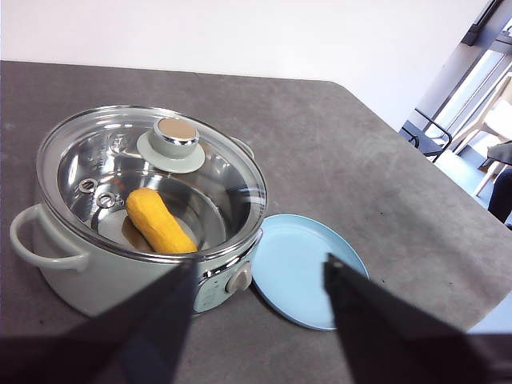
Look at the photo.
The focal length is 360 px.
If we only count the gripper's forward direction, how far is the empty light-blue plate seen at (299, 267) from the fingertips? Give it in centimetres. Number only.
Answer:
35.4
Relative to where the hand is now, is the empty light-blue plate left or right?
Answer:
right
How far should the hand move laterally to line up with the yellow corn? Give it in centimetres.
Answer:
left: 11.4
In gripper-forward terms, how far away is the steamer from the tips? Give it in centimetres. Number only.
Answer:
15.5
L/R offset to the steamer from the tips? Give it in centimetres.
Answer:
left: 12.0
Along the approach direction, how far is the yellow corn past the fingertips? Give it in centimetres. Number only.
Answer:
25.6
